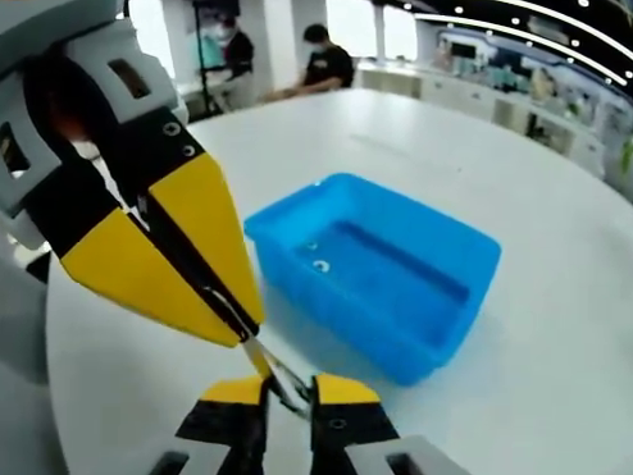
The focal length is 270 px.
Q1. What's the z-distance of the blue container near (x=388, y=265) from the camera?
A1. 23.9 cm.

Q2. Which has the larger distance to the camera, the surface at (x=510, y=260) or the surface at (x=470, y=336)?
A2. The surface at (x=510, y=260).

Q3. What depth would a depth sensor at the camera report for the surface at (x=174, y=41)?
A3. 267.3 cm.

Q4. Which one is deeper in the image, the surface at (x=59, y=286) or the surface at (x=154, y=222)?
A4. The surface at (x=59, y=286).

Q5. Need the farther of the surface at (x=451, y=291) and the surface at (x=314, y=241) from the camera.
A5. The surface at (x=314, y=241).

